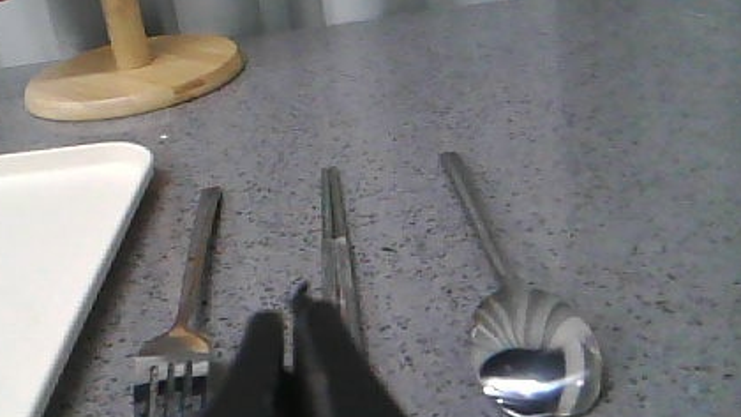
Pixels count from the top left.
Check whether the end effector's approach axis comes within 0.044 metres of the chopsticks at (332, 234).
nope

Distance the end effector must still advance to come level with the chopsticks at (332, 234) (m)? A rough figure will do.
0.22 metres

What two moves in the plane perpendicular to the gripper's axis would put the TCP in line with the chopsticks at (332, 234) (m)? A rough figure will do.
right 0.02 metres / down 0.09 metres

